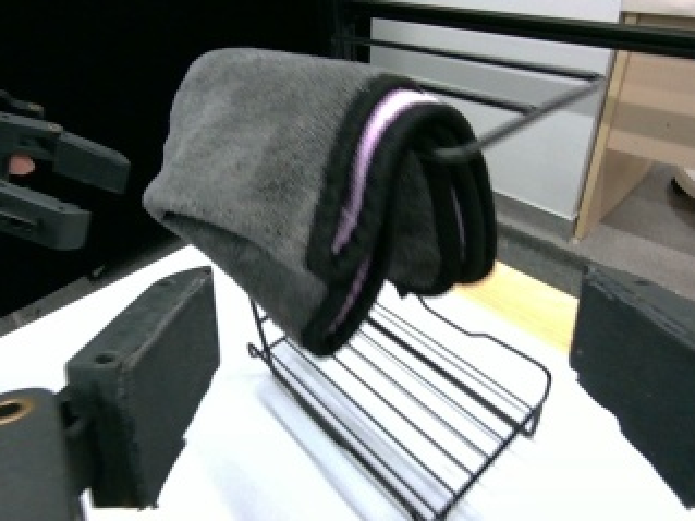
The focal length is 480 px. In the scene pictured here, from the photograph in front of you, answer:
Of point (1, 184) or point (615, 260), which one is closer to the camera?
point (1, 184)

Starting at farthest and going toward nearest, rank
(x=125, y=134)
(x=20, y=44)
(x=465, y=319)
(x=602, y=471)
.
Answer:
(x=125, y=134), (x=20, y=44), (x=465, y=319), (x=602, y=471)

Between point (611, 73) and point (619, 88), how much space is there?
0.055m

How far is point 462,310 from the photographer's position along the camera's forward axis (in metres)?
0.472

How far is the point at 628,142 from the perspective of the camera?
1293 millimetres

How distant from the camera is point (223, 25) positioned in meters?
1.357

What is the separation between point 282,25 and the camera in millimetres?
1477

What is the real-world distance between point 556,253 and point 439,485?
1311 mm

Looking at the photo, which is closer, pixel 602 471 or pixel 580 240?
pixel 602 471

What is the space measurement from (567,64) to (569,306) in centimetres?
103.4

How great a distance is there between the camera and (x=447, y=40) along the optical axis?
1.481 m

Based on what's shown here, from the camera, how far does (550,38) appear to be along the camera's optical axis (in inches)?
38.62

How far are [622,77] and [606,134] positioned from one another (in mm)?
154

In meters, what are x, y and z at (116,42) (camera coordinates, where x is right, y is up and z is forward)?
(-0.588, 0.555, 1.202)

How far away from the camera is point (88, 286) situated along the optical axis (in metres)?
1.523

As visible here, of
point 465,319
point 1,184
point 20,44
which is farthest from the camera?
point 20,44

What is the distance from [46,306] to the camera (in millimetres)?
1469

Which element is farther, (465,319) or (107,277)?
(107,277)

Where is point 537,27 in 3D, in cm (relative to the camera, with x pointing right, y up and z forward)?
(40.1, 49.3, 98.9)

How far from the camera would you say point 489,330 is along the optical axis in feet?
1.477

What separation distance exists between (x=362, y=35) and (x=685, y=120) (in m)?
0.926

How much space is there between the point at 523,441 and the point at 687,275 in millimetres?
1310

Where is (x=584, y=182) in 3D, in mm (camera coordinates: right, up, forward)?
(716, 236, 1413)
